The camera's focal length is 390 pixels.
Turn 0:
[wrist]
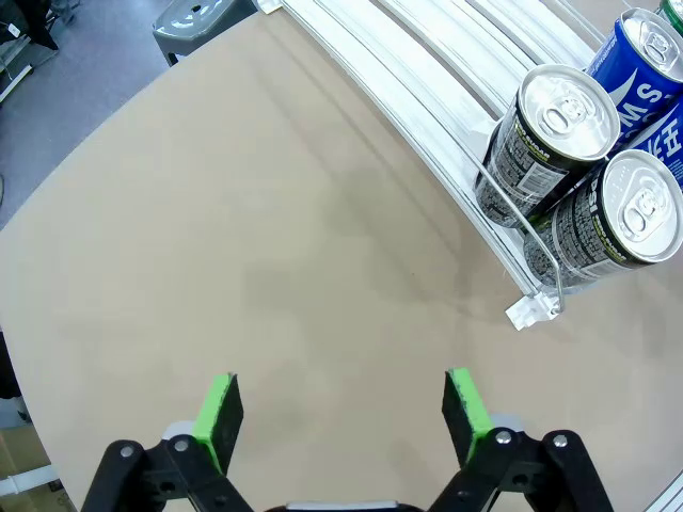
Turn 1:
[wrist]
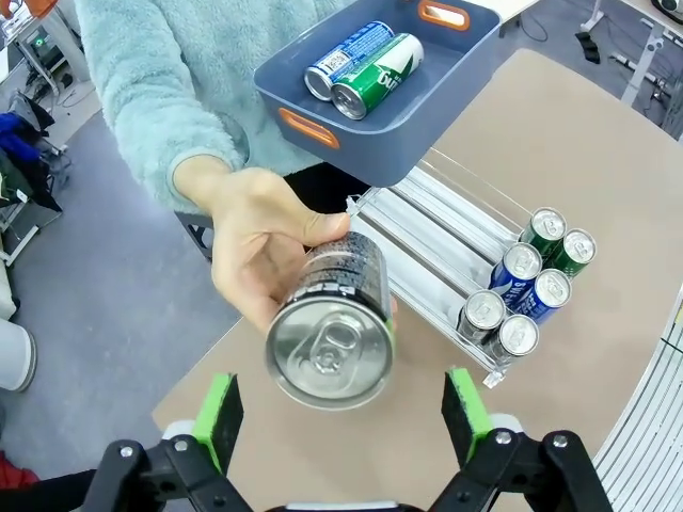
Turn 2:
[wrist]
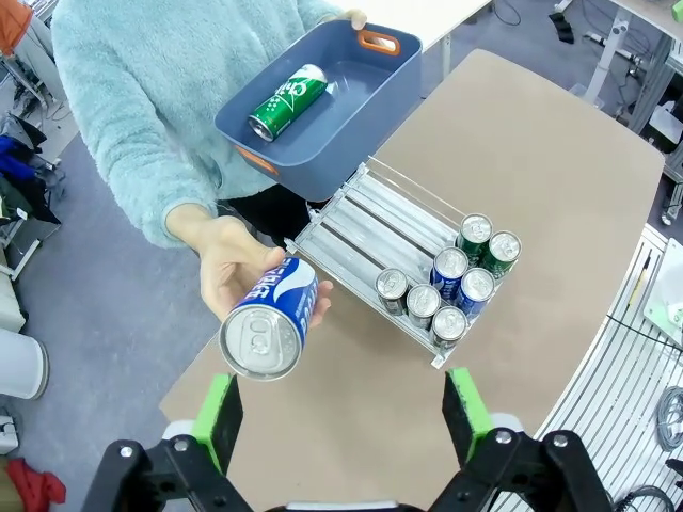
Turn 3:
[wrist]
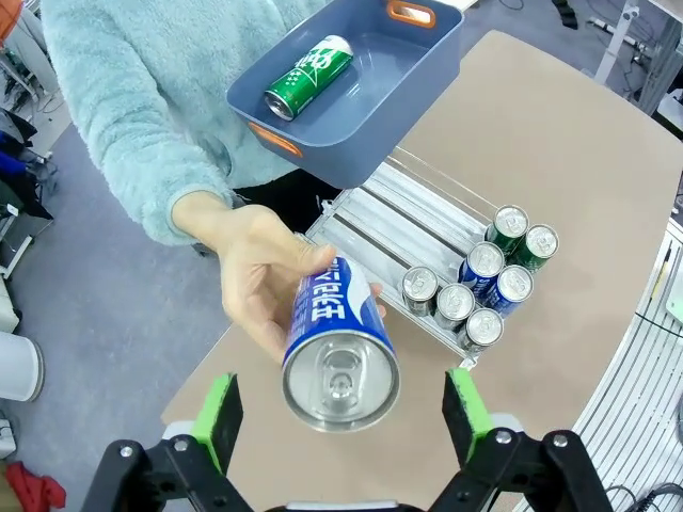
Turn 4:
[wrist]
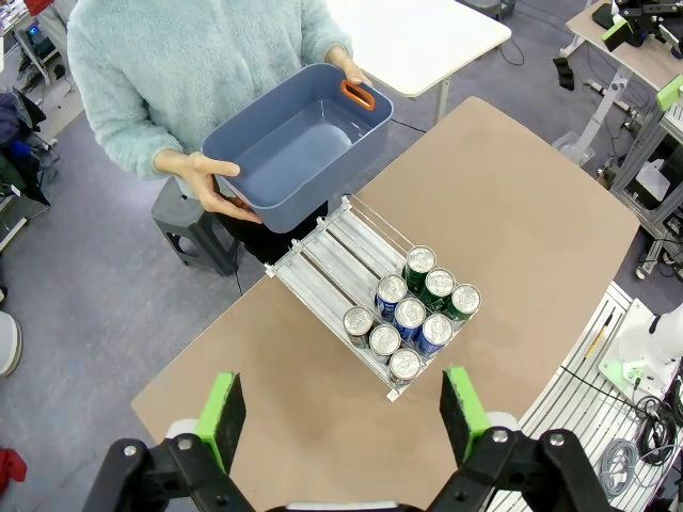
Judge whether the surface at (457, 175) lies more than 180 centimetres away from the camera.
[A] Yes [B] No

[B]

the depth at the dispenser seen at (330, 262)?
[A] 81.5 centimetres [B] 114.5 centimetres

[A]

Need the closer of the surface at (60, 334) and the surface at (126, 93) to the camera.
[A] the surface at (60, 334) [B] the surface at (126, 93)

[B]

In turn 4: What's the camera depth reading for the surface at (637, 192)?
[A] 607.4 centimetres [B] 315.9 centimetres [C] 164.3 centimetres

[C]

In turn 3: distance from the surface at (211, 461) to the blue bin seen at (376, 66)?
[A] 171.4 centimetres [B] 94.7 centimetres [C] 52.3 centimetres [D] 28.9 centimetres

[C]

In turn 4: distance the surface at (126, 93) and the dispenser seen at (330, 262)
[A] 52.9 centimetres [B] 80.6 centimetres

[A]

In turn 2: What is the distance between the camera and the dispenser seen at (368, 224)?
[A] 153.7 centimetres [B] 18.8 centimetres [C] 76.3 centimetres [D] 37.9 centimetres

[C]

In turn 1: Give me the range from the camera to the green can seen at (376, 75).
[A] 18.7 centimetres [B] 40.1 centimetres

[B]

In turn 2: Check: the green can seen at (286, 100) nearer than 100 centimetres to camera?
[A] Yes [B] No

[A]

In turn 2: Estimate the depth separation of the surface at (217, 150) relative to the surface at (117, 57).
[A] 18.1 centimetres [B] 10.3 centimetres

[A]

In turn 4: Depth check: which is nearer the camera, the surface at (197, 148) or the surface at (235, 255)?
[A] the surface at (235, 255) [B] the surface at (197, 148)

[B]

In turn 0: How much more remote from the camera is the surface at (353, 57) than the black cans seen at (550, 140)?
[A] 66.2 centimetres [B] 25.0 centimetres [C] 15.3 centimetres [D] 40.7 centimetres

[C]

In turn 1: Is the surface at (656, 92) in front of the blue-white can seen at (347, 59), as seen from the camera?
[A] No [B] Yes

[A]

